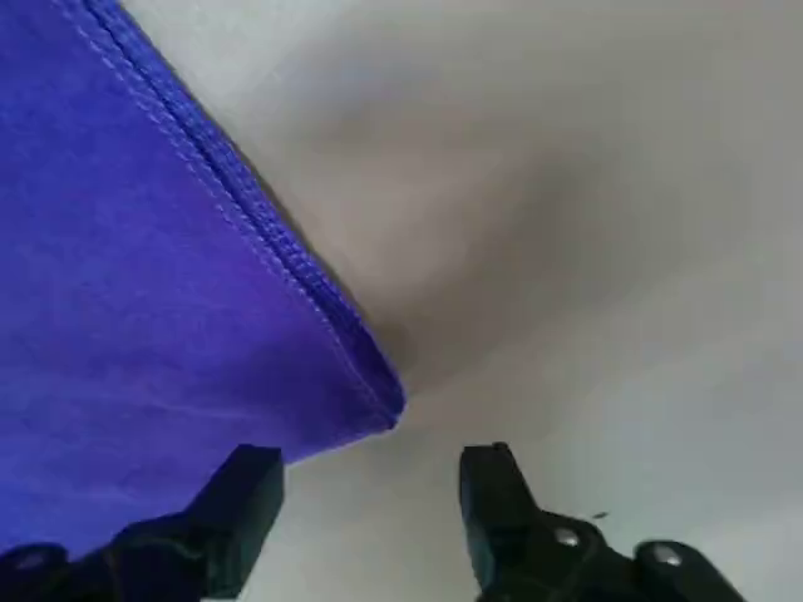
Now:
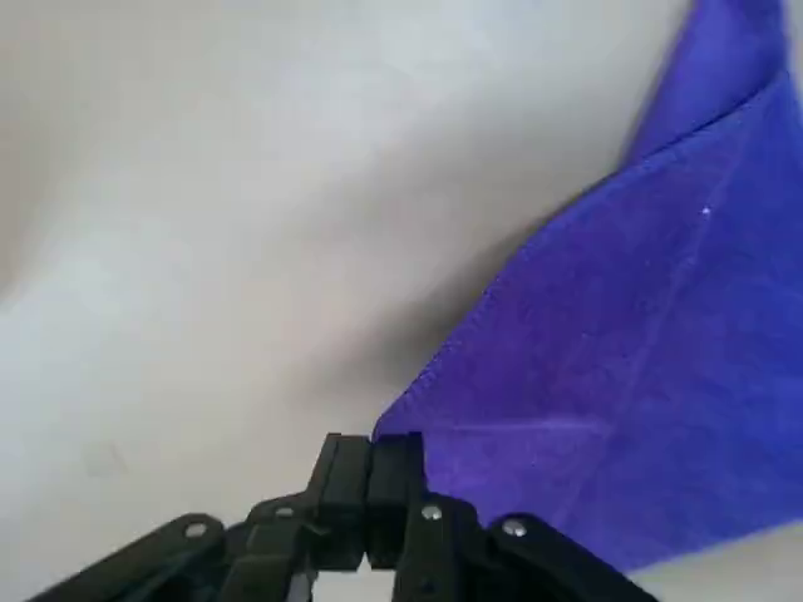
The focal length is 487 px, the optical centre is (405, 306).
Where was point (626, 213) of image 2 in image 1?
out of view
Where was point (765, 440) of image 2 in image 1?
[197, 355]
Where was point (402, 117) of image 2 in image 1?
out of view
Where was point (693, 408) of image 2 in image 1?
[79, 316]
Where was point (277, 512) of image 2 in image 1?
on the gripper
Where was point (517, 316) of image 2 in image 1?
out of view
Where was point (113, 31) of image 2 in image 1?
out of view
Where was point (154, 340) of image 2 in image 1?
out of view
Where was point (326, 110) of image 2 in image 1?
out of view
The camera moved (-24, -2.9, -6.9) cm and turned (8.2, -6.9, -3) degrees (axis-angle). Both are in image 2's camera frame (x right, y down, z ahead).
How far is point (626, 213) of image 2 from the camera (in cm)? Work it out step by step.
Match in image 1: out of view, so can't triangulate
Depth by eye ~ 21.6 cm
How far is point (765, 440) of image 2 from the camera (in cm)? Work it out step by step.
Match in image 1: (197, 355)
Lens distortion: small
Corrected for the turn = (197, 355) rotated by (-8.2, 6.9, 3) degrees = (255, 414)
Shift in x = 255 - 765 = -510 px
Pixels from centre = 255 - 405 = -150 px
Depth = (focal length * move right - pixels from centre * move ahead) / shift = (487 * (-24) - (-150) * (-6.9)) / (-510) = (-11688 - 1035) / (-510) = -12723 / (-510) = 24.9 cm
